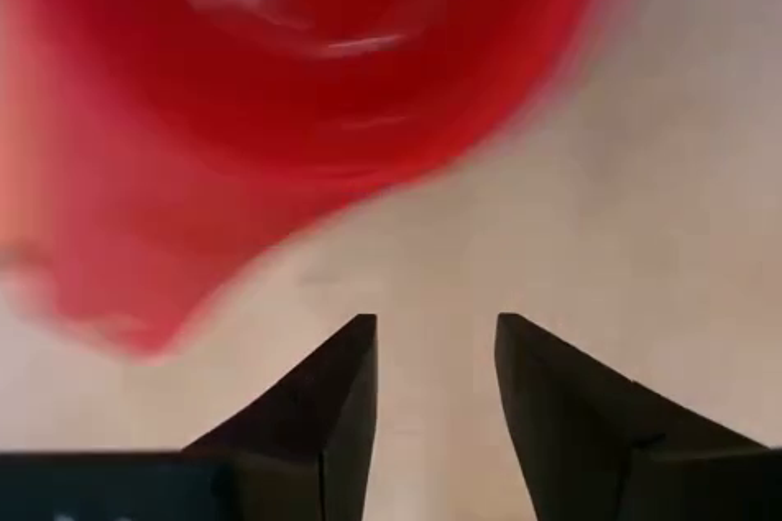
To point the jaws dead-on at the red cup seen at 280,76, how much should they move horizontally and vertically in the gripper's own frame in centimetres? Digits only. Use signs: + is left and up. [+3.9, +5.0]
Question for the scene: gripper goes 7 centimetres ahead in its facing direction — is the red cup seen at 280,76 still beyond it? Write 1 for yes and 0 for no. 0
